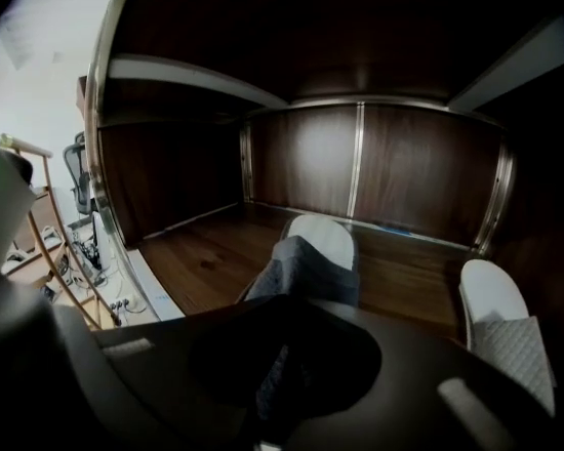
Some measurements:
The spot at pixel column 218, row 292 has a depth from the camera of 182mm.
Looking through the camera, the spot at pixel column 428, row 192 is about 253mm away.
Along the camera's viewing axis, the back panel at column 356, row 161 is 322mm out.
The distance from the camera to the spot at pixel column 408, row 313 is 134mm.
